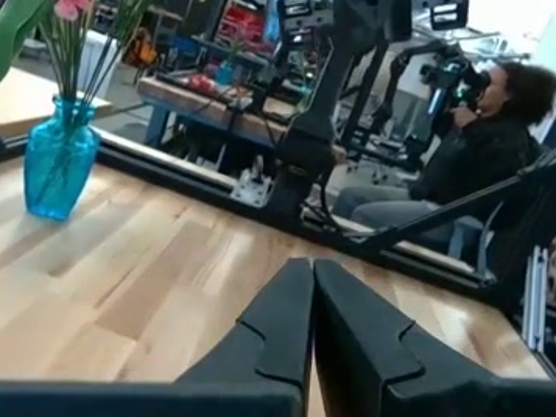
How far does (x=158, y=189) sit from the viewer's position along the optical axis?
0.743 meters

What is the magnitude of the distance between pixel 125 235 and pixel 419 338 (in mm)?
530

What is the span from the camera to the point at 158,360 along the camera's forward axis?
1.275ft

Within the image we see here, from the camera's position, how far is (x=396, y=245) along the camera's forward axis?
0.808 metres

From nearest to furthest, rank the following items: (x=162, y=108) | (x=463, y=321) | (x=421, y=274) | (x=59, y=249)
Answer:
(x=59, y=249)
(x=463, y=321)
(x=421, y=274)
(x=162, y=108)

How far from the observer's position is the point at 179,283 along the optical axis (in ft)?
1.673

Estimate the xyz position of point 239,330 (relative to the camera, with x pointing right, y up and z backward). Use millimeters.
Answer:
(-6, -17, -72)

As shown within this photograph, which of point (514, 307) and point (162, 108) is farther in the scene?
point (162, 108)

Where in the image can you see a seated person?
[477,147]

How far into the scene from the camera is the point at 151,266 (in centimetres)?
52.2

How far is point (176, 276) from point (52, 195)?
0.158m

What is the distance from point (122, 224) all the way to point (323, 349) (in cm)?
53.1

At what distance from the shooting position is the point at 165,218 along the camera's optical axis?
2.140ft

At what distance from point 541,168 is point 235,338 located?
75.0 centimetres

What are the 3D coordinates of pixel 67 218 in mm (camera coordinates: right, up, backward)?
(-234, -11, -557)

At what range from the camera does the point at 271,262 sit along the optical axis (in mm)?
641

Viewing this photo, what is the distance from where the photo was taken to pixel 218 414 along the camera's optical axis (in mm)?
35

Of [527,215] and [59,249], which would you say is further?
[527,215]
